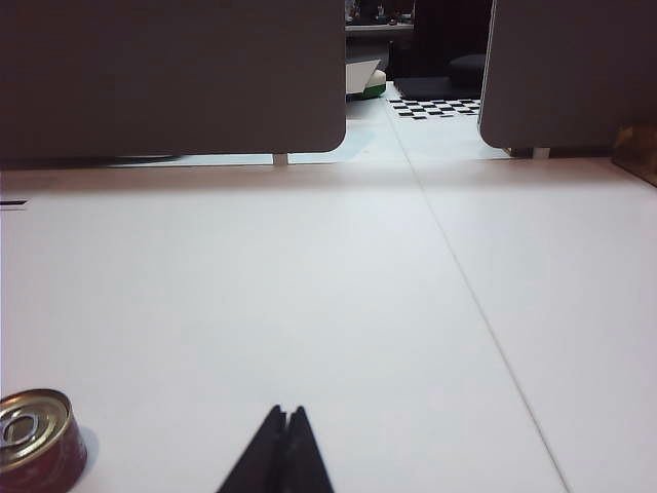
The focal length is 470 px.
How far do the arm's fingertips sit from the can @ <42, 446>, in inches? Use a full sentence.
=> Right now, the can @ <42, 446> is 8.2 in from the gripper tips.
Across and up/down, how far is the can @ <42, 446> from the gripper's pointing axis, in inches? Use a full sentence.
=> The sideways and vertical offset from the gripper's axis to the can @ <42, 446> is 5.5 in to the left and 5.1 in down.
